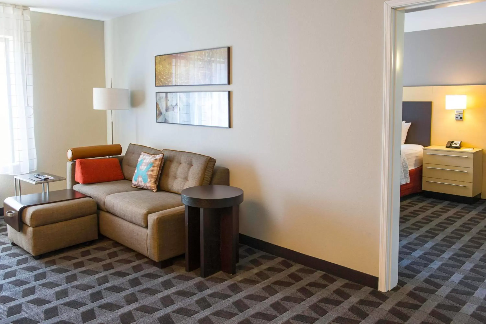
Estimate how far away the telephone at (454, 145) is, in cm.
595.7
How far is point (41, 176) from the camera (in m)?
4.383
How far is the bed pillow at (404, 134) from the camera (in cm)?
649.6
